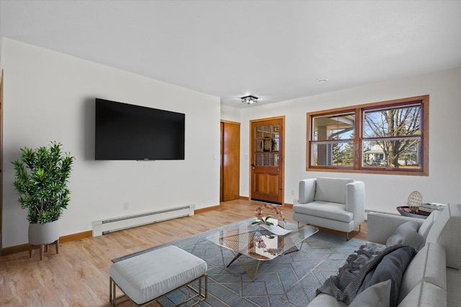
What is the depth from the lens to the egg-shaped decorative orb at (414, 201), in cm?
300.8
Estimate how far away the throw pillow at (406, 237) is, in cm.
171.8
